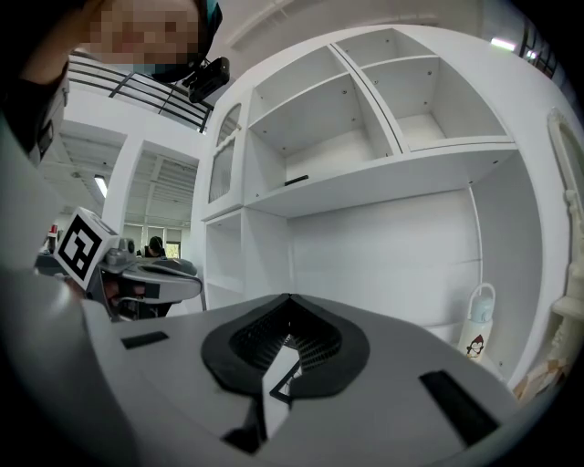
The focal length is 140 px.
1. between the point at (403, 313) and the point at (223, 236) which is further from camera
the point at (223, 236)
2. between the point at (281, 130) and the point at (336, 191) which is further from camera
the point at (281, 130)
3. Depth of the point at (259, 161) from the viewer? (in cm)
47.4 centimeters
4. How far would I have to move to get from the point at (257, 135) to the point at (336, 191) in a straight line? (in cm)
40.5 centimeters
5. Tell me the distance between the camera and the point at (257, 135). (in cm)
47.6 centimeters
